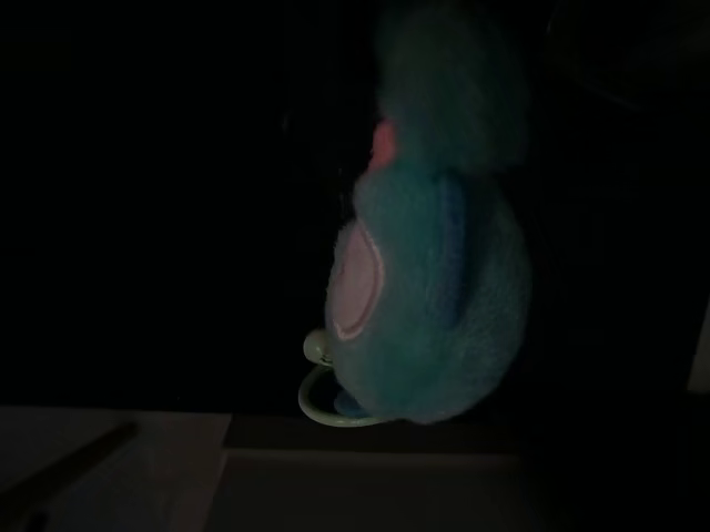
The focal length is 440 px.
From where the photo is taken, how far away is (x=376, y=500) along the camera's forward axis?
52.3 centimetres

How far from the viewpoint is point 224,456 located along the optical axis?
1.831ft

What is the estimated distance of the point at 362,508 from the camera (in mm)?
510

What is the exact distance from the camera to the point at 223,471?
54.6 centimetres
